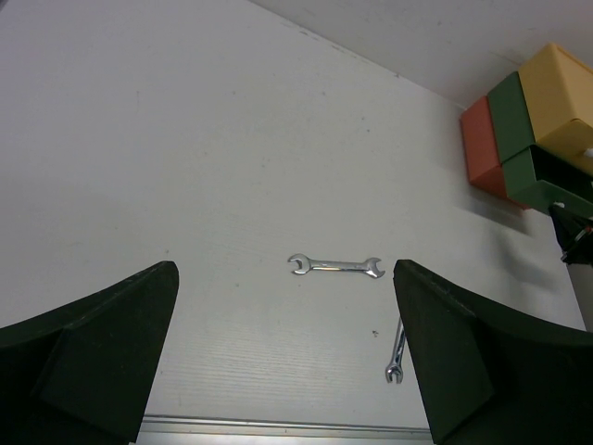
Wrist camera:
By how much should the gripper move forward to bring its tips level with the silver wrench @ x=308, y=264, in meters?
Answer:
0.191
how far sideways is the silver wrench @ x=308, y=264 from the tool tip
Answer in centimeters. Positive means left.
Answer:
-1.8
